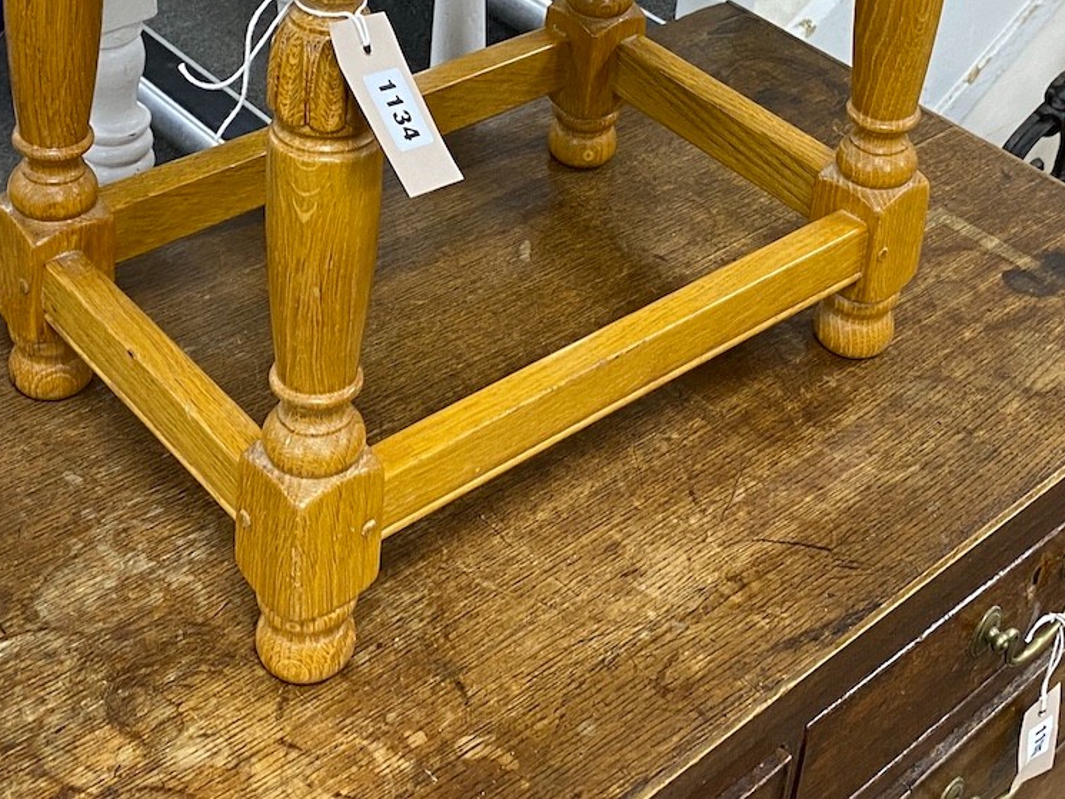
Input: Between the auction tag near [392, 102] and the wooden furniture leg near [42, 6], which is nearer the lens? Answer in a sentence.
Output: The auction tag is nearer the lens.
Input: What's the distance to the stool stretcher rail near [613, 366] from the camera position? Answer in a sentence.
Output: Its depth is about 1261 mm.
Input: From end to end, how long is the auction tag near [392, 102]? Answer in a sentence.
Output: It's about 82 mm long.
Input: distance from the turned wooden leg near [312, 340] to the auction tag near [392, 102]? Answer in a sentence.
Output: I get 121 mm.
